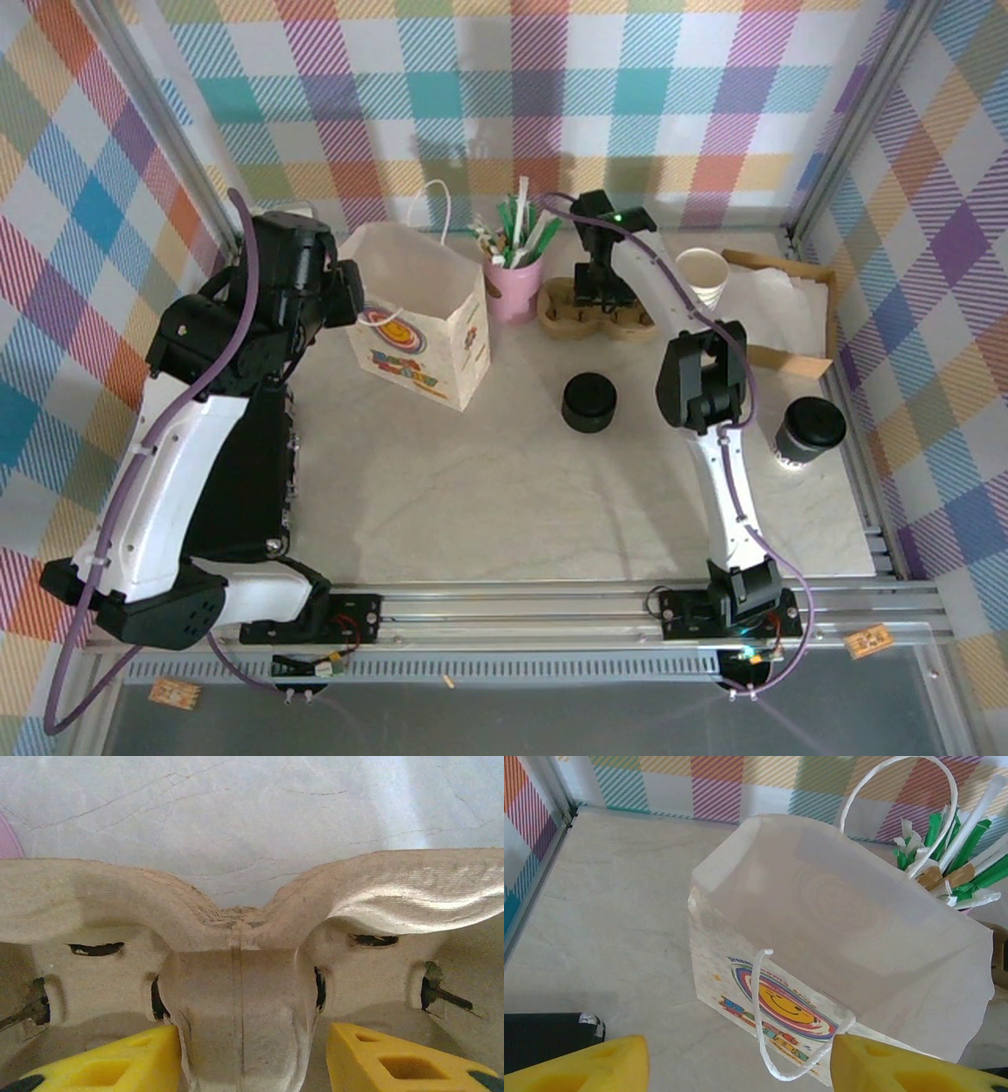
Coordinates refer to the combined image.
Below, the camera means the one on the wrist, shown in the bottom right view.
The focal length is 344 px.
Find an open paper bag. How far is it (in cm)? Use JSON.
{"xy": [838, 931], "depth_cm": 38.3}
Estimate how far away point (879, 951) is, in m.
0.36
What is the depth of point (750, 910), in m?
0.44
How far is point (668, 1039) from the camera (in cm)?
45.7
